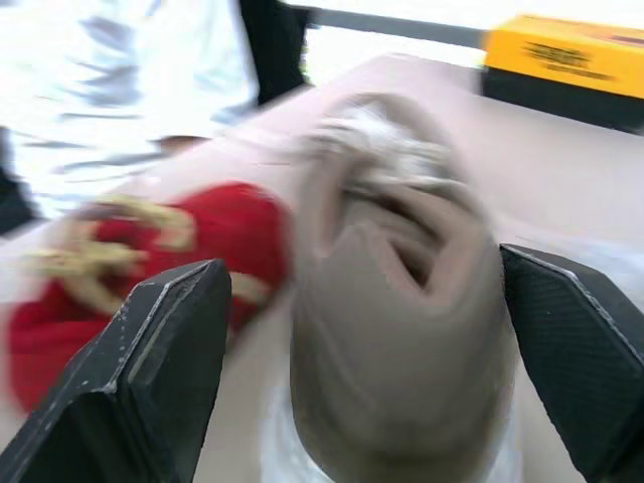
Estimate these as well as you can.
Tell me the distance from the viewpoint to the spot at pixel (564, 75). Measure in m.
~0.380 metres
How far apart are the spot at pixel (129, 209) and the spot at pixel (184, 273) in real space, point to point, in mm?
~98 millimetres
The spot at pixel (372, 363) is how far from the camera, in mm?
~77 millimetres
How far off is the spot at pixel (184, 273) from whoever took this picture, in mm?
~82 millimetres
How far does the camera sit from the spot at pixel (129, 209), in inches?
~6.4 inches
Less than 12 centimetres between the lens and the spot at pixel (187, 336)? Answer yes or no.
yes
